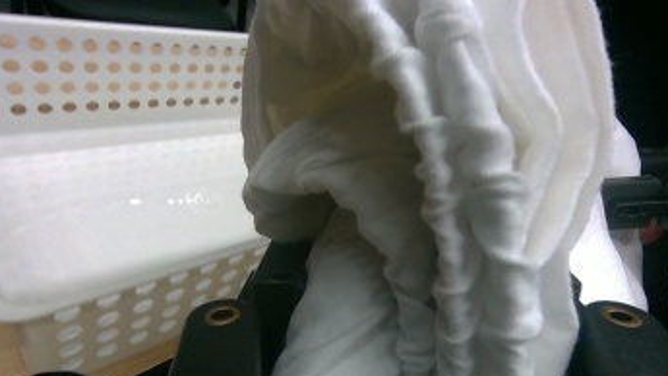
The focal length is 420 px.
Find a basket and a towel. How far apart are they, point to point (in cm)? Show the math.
Basket: at (103, 237), depth ~ 26.7 cm
Towel: at (428, 119), depth ~ 5.7 cm
Gap across the image ~ 17.3 cm
Depth gap = 26.7 - 5.7 = 21.0 cm
Distance = sqrt(gap across the image**2 + depth gap**2) = sqrt(17.3**2 + 21.0**2) = 27.2 cm
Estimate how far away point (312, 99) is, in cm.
8.0
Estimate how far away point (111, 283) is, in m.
0.17
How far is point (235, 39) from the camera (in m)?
0.35
